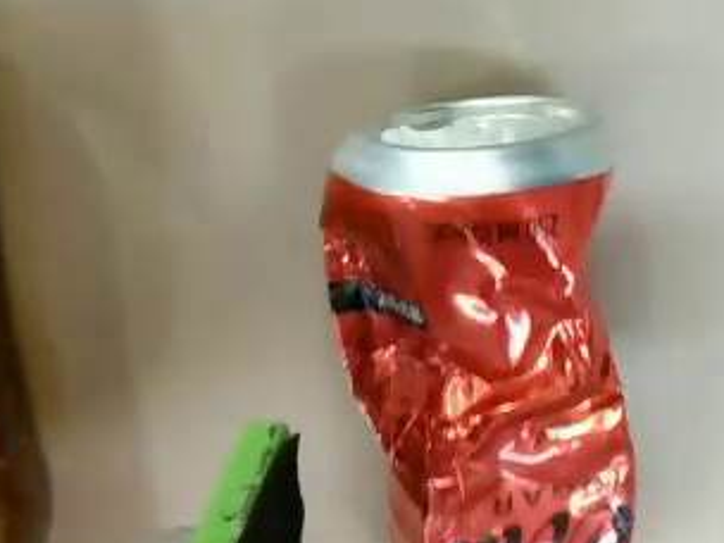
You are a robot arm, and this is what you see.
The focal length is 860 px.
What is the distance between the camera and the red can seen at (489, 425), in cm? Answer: Approximately 14.1 centimeters.
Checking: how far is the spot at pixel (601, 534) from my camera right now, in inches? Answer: The depth is 5.8 inches.
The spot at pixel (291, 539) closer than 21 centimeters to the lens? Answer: Yes.
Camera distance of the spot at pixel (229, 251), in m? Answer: About 0.185 meters from the camera.
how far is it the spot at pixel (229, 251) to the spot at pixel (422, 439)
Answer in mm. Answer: About 65 millimeters apart.
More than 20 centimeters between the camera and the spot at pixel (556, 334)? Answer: No.
